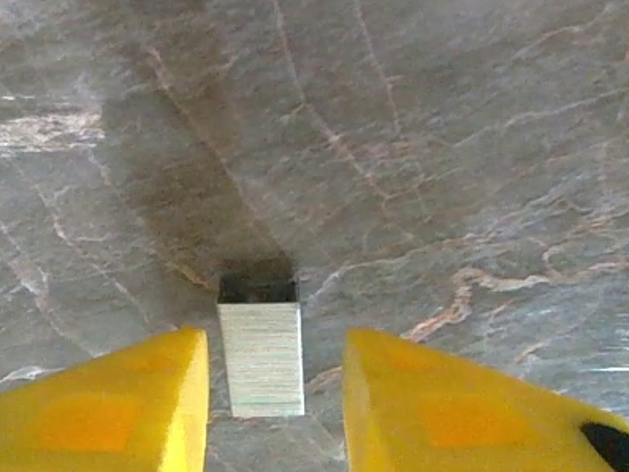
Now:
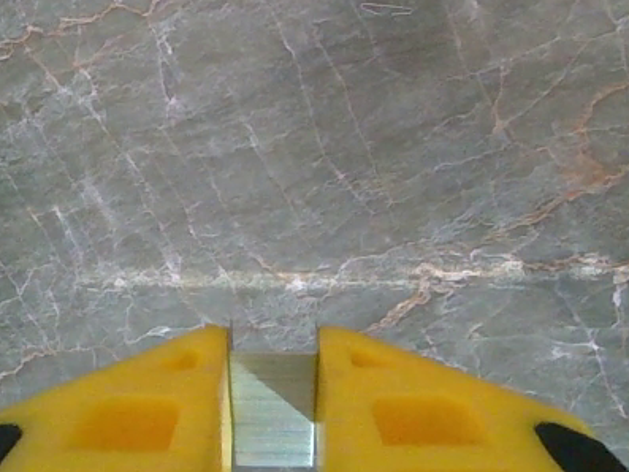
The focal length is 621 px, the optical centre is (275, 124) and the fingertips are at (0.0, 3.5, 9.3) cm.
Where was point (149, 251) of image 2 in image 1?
out of view
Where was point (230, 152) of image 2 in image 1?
[119, 100]
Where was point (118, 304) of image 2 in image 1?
out of view
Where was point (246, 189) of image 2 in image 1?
[156, 164]
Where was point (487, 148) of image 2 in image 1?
[609, 86]
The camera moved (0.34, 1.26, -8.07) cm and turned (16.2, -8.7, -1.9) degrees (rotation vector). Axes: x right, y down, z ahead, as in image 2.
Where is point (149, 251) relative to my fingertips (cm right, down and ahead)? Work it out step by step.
Same point in image 1: out of view, so can't triangulate
Estimated depth ≈ 17.4 cm
Right of the camera = (x - centre x) · depth / focal length = (149 - 275) · 17.4 / 621 = -3.5 cm
Down from the camera = (y - centre y) · depth / focal length = (251 - 124) · 17.4 / 621 = 3.6 cm
From the fingertips = (right, down, depth) - fingertips = (-3.5, 3.6, 17.4) - (0.0, 3.5, 9.3) = (-3.5, 0.1, 8.1) cm
Would the fingertips close on that exact spot? no
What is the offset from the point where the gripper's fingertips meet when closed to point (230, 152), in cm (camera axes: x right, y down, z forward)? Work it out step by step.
Same point in image 1: (119, 100)
Lens distortion: small
With the camera's turn undone = (119, 100) rotated by (-16.2, 8.7, 1.9) degrees = (212, 274)
Disparity in y = 274 - 152 = 122 px
Pixels from centre = 274 - 124 = 150 px
Depth = (focal length · move down - pixels from centre · move ahead) / disparity = (621 · 1.26 - 150 · (-8.07)) / 122 = (782.46 - (-1210.5)) / 122 = 1992.96 / 122 = 16.3 cm
Right of the camera = (x - centre x) · depth / focal length = (230 - 275) · 16.3 / 621 = -1.2 cm
Down from the camera = (y - centre y) · depth / focal length = (152 - 124) · 16.3 / 621 = 0.7 cm
From the fingertips = (right, down, depth) - fingertips = (-1.2, 0.7, 16.3) - (0.0, 3.5, 9.3) = (-1.2, -2.8, 7.0) cm
Would the fingertips close on that exact spot? no
